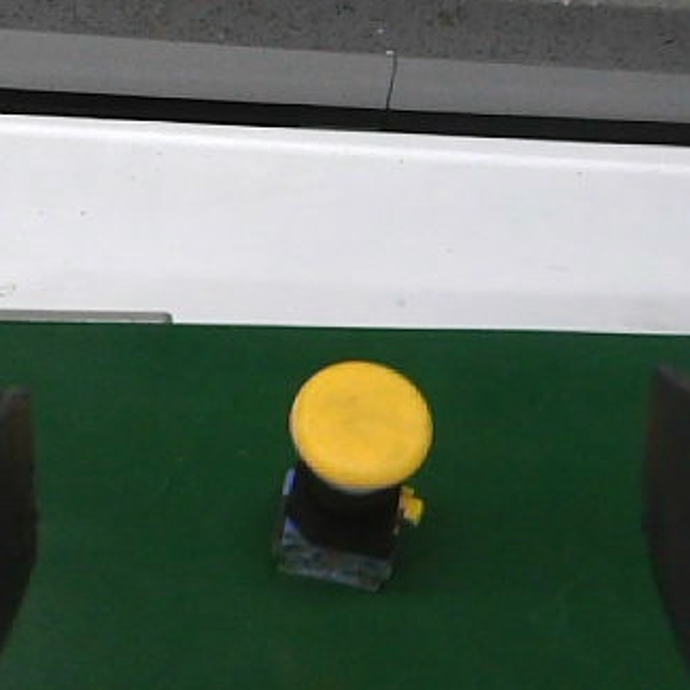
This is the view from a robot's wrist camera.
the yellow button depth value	10.2 inches
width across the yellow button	1.4 inches
